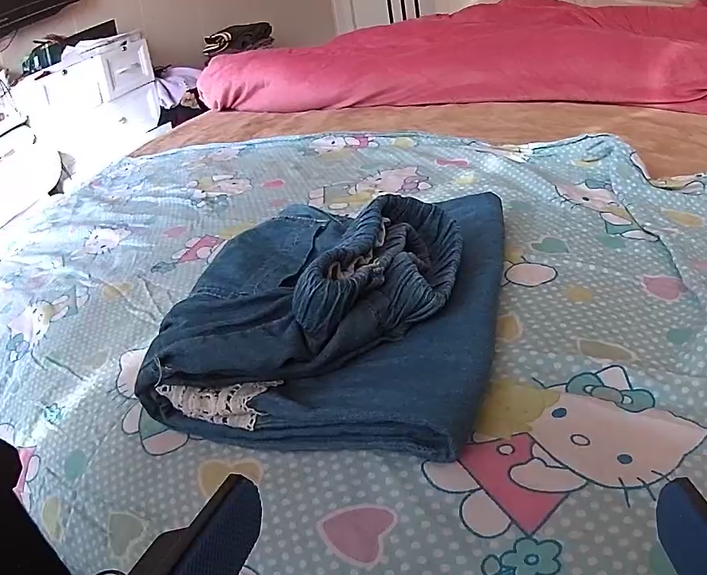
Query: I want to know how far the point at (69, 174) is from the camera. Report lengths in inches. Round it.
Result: 59in.
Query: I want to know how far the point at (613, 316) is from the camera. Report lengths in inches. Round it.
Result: 10in.
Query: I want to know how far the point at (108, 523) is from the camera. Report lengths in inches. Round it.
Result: 9in.
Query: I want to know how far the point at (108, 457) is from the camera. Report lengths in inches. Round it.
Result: 10in.
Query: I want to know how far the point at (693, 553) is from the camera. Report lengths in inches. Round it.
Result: 3in.
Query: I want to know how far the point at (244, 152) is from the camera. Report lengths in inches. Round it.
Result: 29in.
